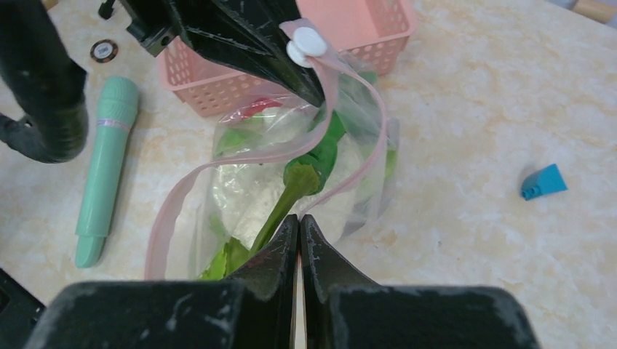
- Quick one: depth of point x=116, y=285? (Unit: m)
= 0.033
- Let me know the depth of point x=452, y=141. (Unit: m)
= 0.398
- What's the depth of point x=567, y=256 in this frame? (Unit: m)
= 0.352
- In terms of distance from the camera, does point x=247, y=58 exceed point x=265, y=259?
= Yes.
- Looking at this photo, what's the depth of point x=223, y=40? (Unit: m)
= 0.165
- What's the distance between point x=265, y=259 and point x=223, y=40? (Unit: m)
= 0.126
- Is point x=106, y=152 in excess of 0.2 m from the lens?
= Yes.
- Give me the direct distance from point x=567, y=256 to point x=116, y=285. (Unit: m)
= 0.455
